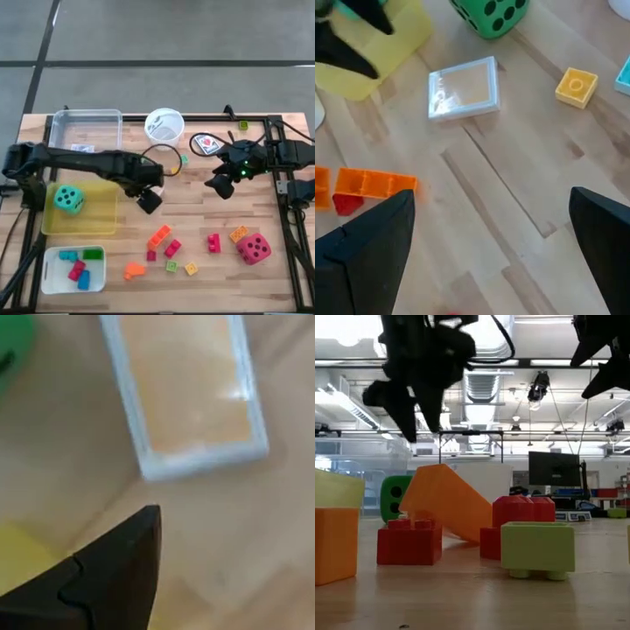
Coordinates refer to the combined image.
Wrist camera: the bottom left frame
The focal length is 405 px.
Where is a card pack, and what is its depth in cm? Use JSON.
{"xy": [182, 371], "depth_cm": 19.5}
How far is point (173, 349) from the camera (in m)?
0.19
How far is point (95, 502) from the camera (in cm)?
22.2
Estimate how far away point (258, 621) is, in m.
0.25
